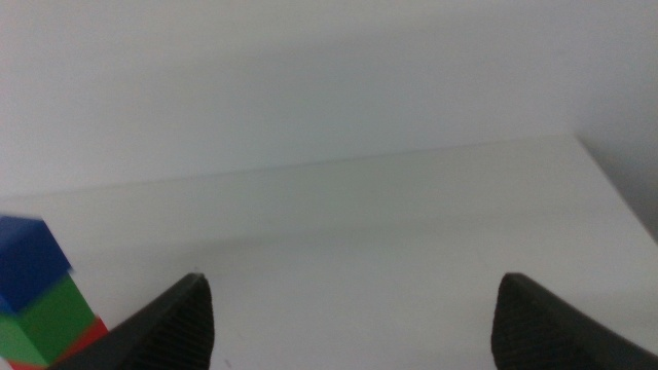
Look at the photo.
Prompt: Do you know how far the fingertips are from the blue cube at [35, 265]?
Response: 30.6 cm

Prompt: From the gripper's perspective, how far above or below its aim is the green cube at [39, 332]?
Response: down 14.8 cm

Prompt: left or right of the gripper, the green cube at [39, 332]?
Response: left

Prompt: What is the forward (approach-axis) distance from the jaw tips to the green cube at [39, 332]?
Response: 18.0 cm

